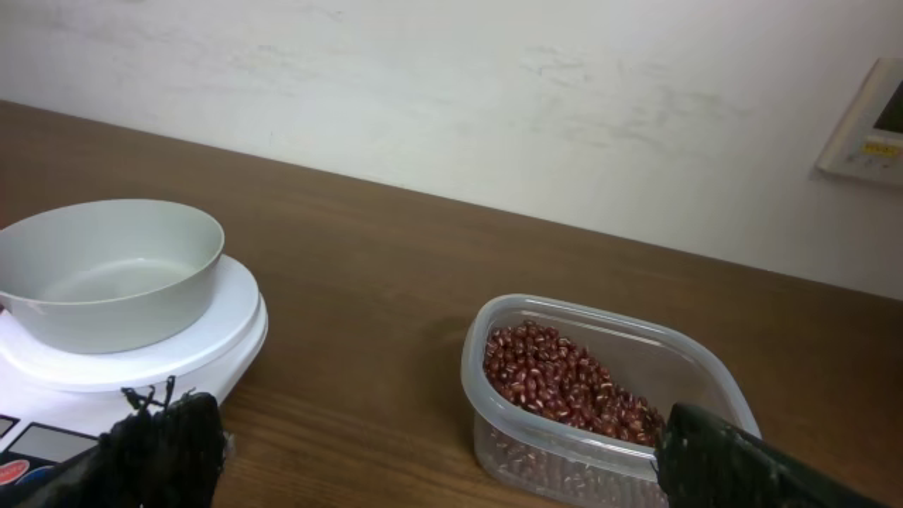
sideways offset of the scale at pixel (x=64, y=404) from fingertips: 8.2 in left
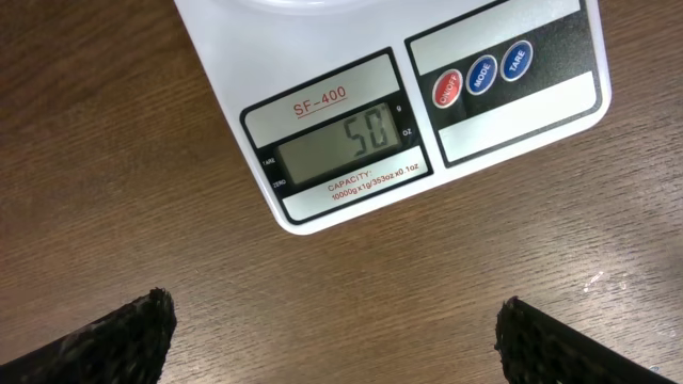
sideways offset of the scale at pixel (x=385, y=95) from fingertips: 0.7 in right
